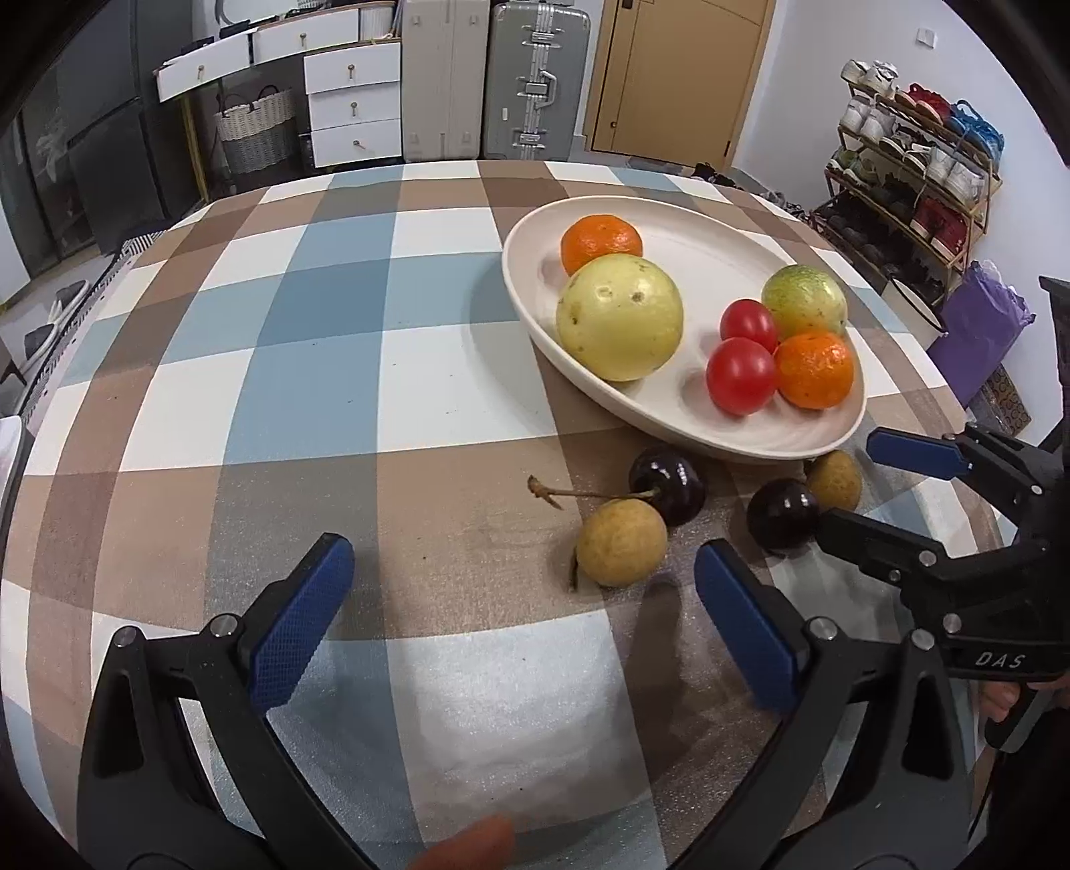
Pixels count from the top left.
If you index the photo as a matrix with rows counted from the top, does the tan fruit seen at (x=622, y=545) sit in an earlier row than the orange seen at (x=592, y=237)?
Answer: no
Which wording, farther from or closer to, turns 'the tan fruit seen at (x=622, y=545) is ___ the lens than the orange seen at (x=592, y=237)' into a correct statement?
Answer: closer to
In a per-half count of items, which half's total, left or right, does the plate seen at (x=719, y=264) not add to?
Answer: left
